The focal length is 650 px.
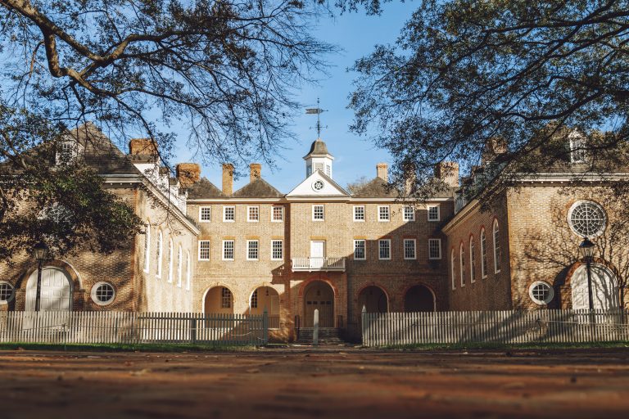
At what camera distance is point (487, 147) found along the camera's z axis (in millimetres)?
15984

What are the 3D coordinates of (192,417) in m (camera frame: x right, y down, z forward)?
(-0.65, 1.11, 3.45)

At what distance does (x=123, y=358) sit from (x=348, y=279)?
30783mm

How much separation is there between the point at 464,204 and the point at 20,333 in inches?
911

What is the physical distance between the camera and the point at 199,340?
24.6 meters

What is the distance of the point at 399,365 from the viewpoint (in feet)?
27.2

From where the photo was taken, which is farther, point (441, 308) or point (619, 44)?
point (441, 308)

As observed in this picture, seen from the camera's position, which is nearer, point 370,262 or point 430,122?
point 430,122

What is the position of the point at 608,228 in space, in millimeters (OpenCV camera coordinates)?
(12004, 785, 26406)

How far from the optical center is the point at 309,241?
41.7 m

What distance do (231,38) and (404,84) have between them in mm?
4049

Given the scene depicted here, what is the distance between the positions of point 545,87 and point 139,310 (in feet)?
66.0

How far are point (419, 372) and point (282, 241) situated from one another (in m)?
36.1

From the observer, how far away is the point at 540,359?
32.9 feet

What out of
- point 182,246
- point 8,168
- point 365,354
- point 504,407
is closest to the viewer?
point 504,407

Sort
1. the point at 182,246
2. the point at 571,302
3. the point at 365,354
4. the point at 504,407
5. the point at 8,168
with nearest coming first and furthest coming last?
the point at 504,407 < the point at 365,354 < the point at 8,168 < the point at 571,302 < the point at 182,246

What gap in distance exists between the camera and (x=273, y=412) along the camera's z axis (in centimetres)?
361

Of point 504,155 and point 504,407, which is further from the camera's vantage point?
point 504,155

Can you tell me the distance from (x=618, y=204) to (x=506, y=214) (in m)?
4.46

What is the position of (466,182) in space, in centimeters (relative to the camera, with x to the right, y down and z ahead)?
(386, -70, 1644)

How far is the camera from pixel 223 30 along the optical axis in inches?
516

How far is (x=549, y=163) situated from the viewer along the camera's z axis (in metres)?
16.2

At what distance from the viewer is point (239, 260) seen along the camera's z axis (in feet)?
139
